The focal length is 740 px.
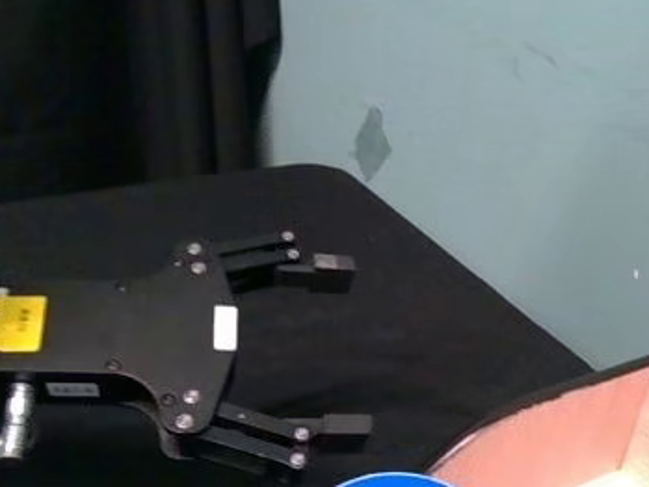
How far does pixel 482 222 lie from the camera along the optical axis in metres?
0.59

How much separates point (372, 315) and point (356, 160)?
0.875 ft

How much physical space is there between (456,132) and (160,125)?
435 mm

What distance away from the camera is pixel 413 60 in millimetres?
641

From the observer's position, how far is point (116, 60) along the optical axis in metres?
0.89

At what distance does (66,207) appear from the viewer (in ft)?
2.26

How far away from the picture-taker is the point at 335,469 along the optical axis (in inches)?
15.85

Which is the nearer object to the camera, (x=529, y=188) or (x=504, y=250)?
(x=529, y=188)

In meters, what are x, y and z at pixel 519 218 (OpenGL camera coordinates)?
(0.147, 0.019, -0.548)

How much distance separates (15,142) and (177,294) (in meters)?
0.63

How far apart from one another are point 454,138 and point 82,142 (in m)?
0.49

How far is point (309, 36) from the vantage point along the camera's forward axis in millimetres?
819

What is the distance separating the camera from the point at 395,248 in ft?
2.09

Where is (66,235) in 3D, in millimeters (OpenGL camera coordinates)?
(-221, 6, -641)

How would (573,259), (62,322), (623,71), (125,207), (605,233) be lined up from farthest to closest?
1. (125,207)
2. (573,259)
3. (605,233)
4. (623,71)
5. (62,322)

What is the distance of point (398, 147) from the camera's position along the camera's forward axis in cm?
68.8

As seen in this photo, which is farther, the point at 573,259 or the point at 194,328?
the point at 573,259

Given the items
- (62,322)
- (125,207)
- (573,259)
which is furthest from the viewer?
(125,207)

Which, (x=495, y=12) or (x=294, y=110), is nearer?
(x=495, y=12)

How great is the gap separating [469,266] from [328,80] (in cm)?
28.8

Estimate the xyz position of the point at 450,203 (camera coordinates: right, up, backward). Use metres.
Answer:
(0.109, 0.034, -0.627)

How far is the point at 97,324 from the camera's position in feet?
0.91

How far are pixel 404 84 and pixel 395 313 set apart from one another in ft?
0.74
